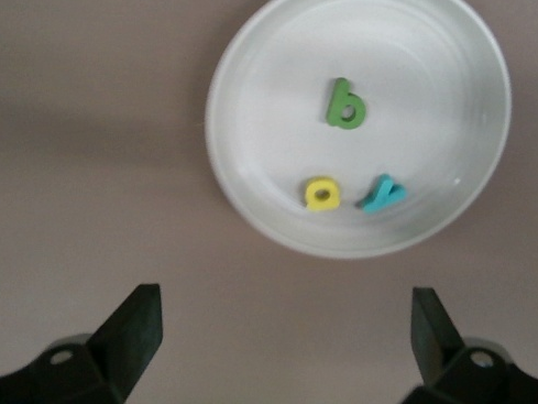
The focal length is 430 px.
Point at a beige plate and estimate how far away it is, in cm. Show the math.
Pixel: (464, 41)
Opposite edges: (206, 113), (511, 113)
Apparent span = 511 − 206 = 305 px
Physical span ≈ 19.8 cm
Distance = focal length × physical span ÷ apparent span = 430 × 19.8 ÷ 305 = 27.9 cm
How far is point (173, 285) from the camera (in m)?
0.34
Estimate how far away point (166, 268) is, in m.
0.34
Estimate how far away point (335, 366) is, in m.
0.39
